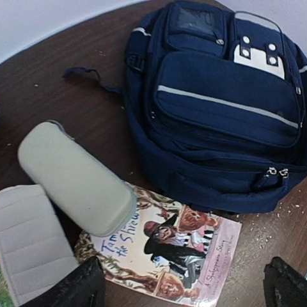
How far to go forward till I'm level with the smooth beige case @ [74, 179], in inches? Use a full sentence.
Along the gripper's pointing direction, the smooth beige case @ [74, 179] lies ahead of the fingertips by 5.2 in.
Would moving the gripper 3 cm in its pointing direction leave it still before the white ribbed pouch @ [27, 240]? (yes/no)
yes
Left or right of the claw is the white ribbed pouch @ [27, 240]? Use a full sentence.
The lateral correction needed for the white ribbed pouch @ [27, 240] is to the left.
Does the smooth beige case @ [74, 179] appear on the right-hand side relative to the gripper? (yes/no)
no
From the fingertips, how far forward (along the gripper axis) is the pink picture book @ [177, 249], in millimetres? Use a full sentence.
The axial distance from the jaws to the pink picture book @ [177, 249] is 127 mm.
